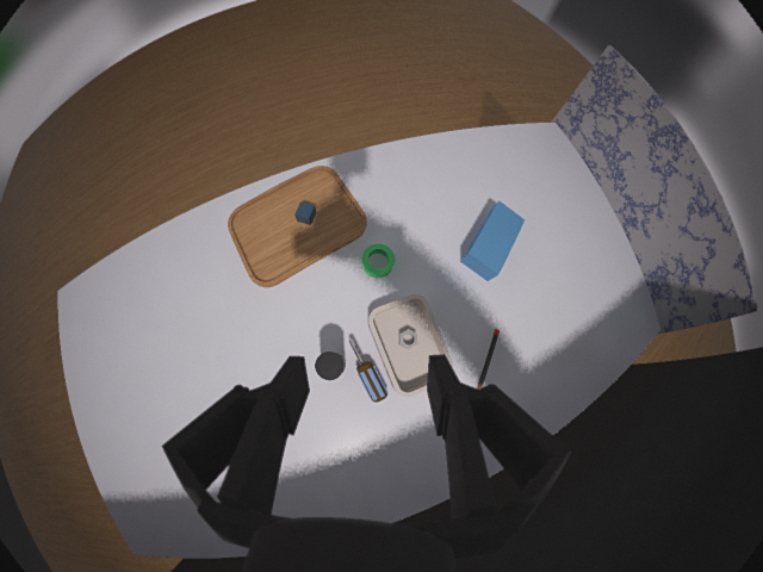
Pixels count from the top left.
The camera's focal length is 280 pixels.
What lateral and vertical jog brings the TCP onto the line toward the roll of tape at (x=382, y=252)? right 0.9 cm, up 2.1 cm
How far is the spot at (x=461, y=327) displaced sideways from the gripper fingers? right 13.5 cm
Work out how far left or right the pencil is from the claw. right 17.6 cm
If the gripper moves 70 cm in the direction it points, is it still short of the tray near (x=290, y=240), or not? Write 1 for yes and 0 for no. 0
